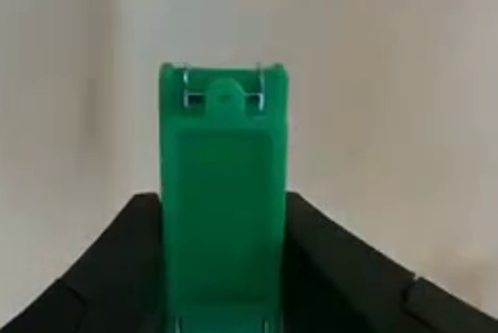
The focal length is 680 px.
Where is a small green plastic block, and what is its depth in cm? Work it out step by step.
Pixel: (222, 207)
Endpoints: (162, 208), (286, 208)
Size in pixels = 286 - 162 = 124 px
Real size ≈ 1.7 cm
Distance from the camera = focal length * real size / size in pixels = 680 * 1.7 / 124 = 9.3 cm
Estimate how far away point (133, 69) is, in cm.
16.2
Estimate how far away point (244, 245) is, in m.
0.092
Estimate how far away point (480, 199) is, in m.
0.163
